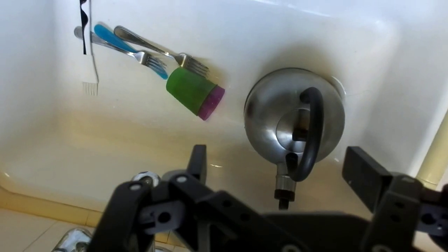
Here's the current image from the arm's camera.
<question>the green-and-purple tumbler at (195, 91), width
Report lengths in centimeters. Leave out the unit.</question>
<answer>6.7</answer>
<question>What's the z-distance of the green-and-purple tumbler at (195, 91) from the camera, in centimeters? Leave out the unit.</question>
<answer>49.1</answer>
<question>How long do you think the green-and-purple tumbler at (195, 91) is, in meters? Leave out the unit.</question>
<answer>0.116</answer>
